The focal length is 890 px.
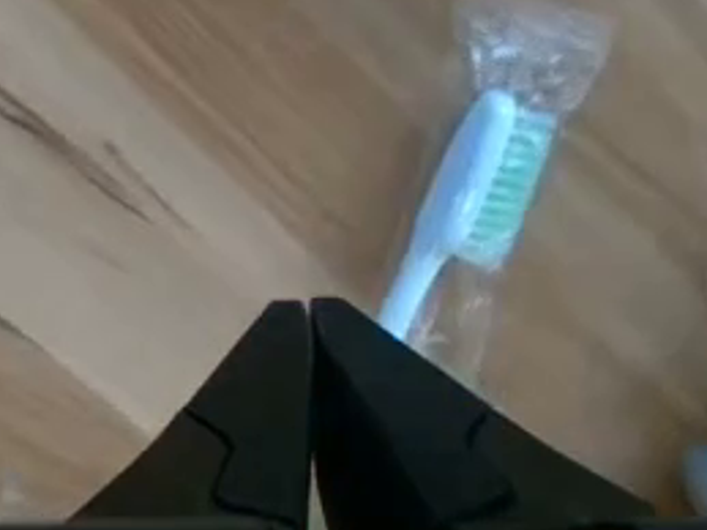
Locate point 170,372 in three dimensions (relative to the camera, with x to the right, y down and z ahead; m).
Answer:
(-0.038, 0.022, 0.182)

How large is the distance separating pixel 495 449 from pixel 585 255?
115 millimetres

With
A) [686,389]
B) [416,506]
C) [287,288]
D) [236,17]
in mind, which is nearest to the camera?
[416,506]

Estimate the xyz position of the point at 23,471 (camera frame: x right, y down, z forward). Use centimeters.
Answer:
(-7.2, 4.5, 18.9)

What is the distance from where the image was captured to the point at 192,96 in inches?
6.14

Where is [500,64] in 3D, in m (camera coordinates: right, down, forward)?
(0.026, -0.036, 0.160)

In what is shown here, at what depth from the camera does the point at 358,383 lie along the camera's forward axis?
82 mm

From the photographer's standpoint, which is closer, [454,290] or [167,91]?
[167,91]

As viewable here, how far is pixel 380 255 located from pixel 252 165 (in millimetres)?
31

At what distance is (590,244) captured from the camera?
0.18 m

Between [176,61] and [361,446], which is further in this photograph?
[176,61]

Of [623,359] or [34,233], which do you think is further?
[623,359]

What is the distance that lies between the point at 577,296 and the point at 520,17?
0.191 feet

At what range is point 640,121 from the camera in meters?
0.17

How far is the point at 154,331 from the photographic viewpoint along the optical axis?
0.581ft

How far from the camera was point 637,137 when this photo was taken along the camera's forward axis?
0.17 metres

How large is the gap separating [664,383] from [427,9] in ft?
0.31

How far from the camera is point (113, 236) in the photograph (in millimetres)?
167

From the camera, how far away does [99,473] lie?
19.2 cm

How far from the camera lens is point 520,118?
165 millimetres

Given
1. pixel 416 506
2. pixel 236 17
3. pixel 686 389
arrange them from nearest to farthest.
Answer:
1. pixel 416 506
2. pixel 236 17
3. pixel 686 389

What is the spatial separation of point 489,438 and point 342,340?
0.02 m

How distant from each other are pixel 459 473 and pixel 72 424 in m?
0.14
